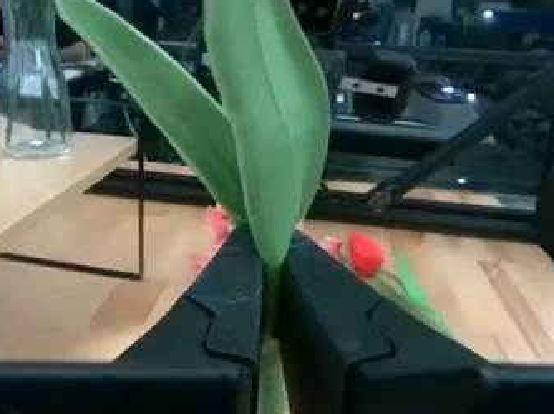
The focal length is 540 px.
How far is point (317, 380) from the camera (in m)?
0.071
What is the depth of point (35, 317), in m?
0.476
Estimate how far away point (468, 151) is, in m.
0.655
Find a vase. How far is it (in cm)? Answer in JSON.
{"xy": [35, 100], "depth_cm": 42.5}
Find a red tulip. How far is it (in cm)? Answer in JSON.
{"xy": [367, 252], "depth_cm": 56.7}
